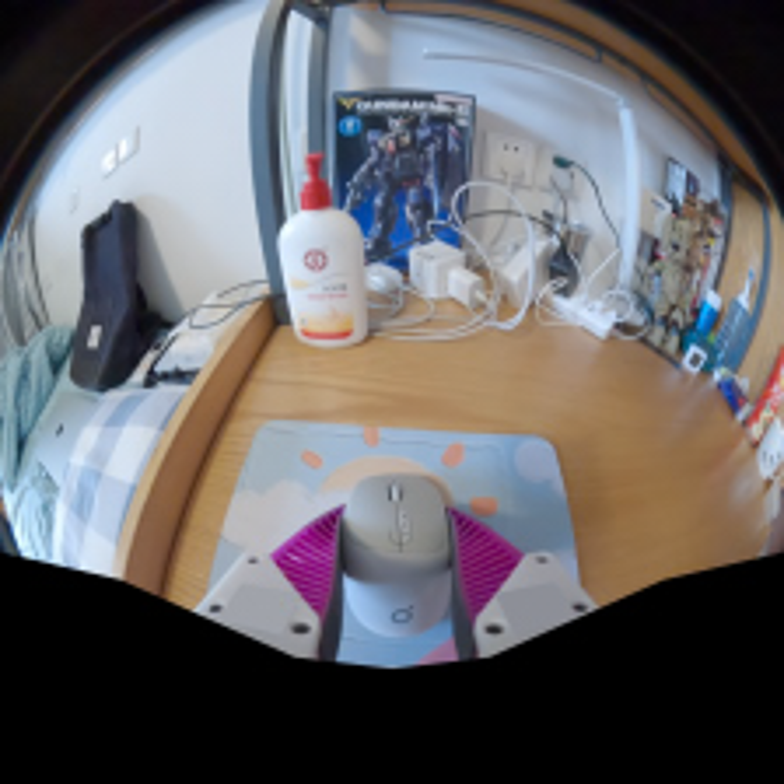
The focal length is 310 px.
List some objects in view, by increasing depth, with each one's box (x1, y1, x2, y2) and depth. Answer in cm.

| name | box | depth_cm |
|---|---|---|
| blue mouse pad | [210, 420, 581, 668] | 22.6 |
| white lotion pump bottle | [276, 154, 368, 346] | 24.4 |
| Gundam model box | [332, 91, 476, 273] | 31.9 |
| white power adapter | [497, 238, 556, 308] | 33.7 |
| white power strip | [553, 294, 616, 340] | 33.9 |
| white wall socket | [550, 164, 584, 200] | 34.2 |
| white wall socket | [483, 133, 536, 186] | 34.3 |
| white power adapter | [410, 242, 466, 298] | 36.6 |
| white power adapter | [448, 270, 486, 308] | 36.7 |

